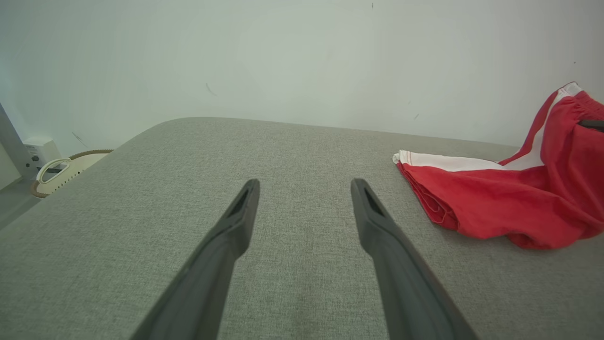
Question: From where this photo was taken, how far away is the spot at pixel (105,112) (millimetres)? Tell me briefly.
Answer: Roughly 637mm.

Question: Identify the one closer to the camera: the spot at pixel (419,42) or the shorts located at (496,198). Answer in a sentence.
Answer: The shorts located at (496,198) are closer.

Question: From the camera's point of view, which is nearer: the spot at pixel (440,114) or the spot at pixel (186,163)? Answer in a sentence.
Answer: The spot at pixel (186,163) is in front.

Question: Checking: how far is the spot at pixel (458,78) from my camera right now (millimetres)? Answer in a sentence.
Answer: The spot at pixel (458,78) sits about 571mm away.

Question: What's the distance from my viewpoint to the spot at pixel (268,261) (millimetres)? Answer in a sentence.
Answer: It's about 191mm away.

